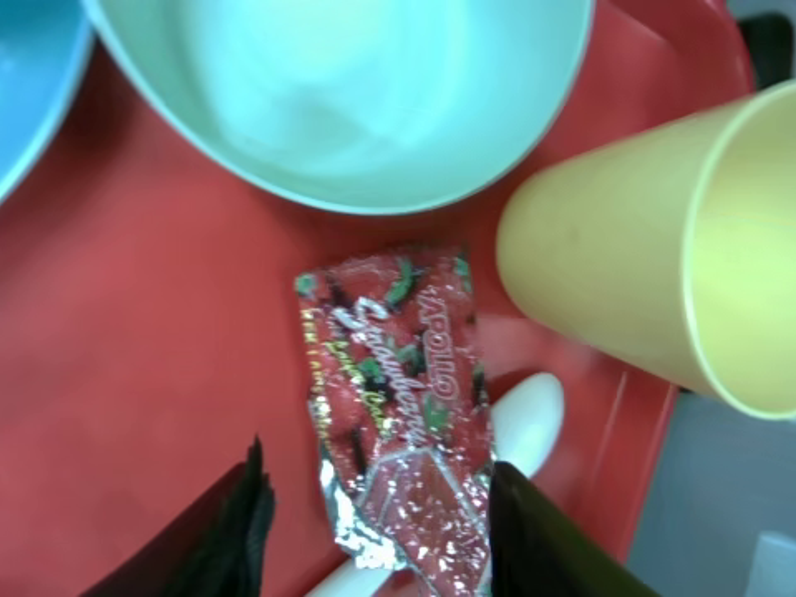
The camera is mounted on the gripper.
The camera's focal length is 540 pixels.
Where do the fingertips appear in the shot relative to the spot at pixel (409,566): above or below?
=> In the shot, the fingertips are above the spot at pixel (409,566).
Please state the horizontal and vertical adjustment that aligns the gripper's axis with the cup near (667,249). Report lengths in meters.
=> The sideways and vertical offset from the gripper's axis to the cup near (667,249) is 0.060m to the right and 0.033m up.
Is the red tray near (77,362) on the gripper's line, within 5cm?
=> No.
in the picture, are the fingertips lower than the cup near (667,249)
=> Yes.
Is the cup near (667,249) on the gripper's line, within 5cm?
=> No.
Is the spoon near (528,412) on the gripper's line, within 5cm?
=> No.
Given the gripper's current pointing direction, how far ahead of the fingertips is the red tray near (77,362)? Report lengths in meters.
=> 0.053m from the fingertips.
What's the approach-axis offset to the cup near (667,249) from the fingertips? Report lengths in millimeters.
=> About 34mm along the axis.
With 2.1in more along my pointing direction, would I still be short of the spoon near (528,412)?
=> Yes.
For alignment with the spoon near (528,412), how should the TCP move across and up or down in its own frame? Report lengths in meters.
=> It's 0.054m to the right and 0.048m down in the gripper's frame.
